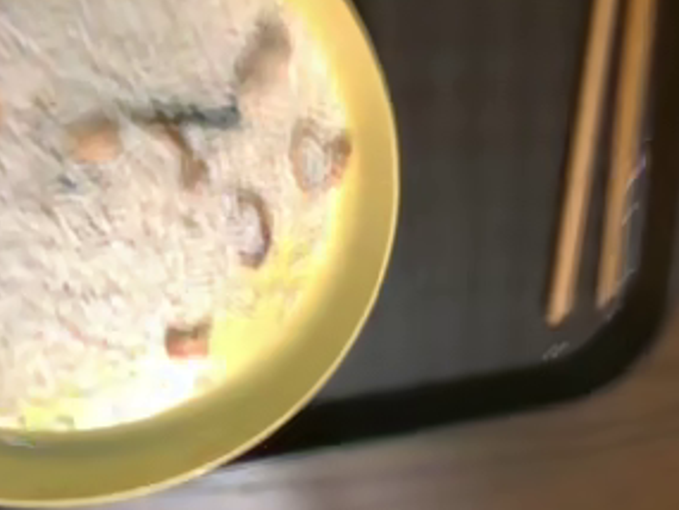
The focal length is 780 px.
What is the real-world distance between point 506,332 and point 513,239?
36 mm

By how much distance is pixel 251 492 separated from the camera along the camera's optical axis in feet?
0.908

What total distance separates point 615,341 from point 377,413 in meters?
0.097

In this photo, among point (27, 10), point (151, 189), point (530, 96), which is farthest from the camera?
point (530, 96)

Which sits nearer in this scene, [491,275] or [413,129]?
[413,129]

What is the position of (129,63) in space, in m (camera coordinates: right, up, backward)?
(-0.055, 0.051, -0.218)

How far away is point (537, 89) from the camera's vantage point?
25.2 centimetres

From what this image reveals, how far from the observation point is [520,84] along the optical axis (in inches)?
9.85

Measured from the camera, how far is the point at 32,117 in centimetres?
21.8

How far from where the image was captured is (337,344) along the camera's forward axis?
0.246m

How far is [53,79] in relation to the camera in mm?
216

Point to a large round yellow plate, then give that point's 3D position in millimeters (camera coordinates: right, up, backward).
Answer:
(15, 184), at (-87, 19, -222)

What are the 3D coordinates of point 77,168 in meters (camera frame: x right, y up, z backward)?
(-0.071, 0.024, -0.224)

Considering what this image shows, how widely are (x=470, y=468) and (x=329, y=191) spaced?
12.8 centimetres

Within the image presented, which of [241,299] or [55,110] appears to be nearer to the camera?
[55,110]

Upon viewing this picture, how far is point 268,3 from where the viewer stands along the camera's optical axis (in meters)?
0.220

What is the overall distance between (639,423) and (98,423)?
0.209 metres

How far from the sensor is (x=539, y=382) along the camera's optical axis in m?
0.288
